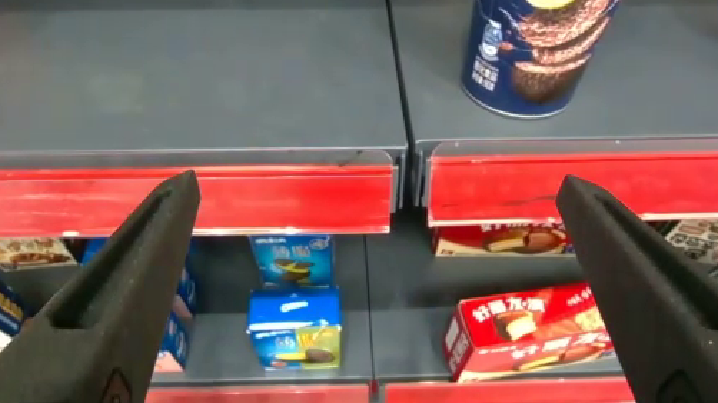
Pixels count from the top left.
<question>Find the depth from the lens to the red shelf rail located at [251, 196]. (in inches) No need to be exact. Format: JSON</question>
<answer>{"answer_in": 10}</answer>
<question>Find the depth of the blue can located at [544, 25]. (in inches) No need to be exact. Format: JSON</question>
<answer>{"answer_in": 9}</answer>
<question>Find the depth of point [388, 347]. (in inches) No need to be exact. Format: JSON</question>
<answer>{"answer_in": 24}</answer>
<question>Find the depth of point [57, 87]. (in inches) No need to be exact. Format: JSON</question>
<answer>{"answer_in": 11}</answer>
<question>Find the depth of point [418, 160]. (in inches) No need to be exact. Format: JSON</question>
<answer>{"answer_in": 10}</answer>
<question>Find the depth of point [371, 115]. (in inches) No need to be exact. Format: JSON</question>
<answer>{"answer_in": 11}</answer>
